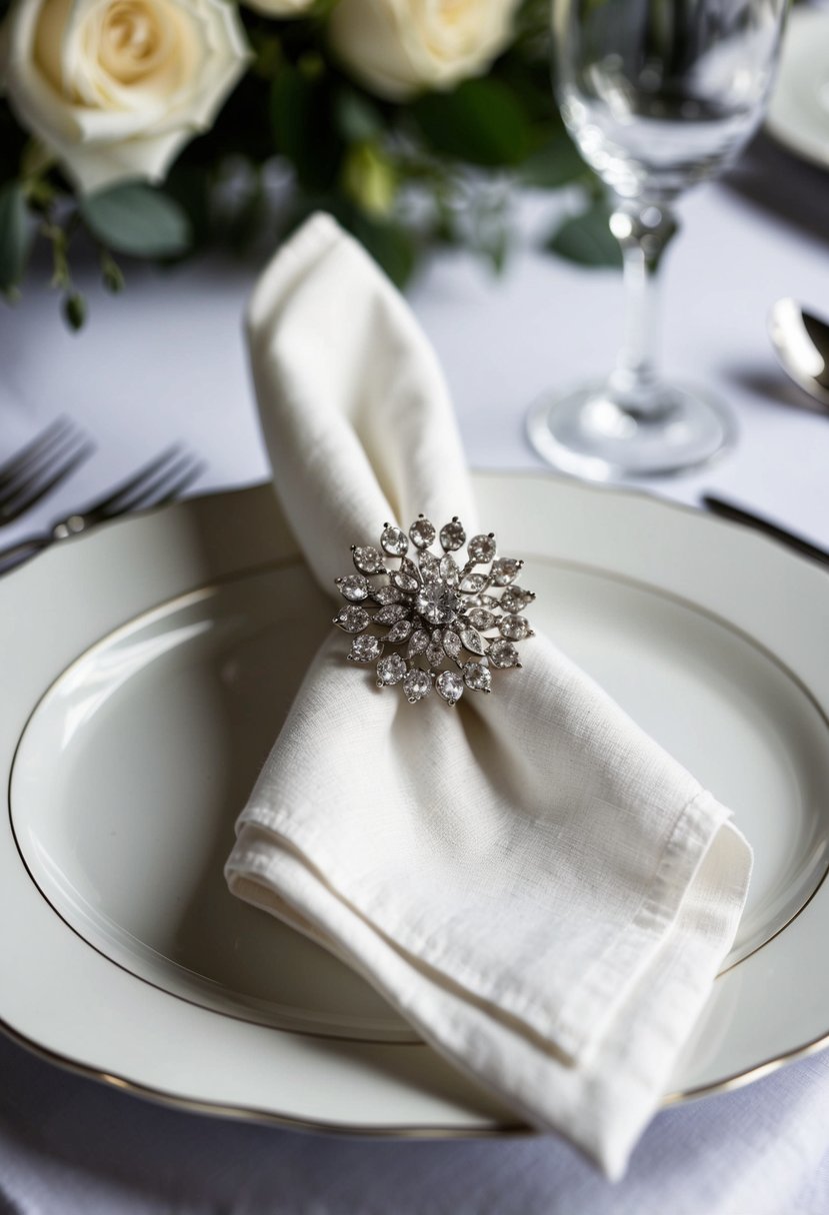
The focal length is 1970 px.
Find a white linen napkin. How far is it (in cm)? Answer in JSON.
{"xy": [481, 791], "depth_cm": 50.2}
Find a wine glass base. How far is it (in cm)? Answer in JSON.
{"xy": [629, 433], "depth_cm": 65.9}
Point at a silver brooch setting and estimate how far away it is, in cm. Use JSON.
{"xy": [433, 610], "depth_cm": 51.7}
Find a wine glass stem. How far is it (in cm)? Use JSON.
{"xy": [639, 302], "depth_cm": 66.2}
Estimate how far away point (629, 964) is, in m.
0.451
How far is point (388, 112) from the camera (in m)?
0.722
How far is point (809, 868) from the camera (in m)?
0.486
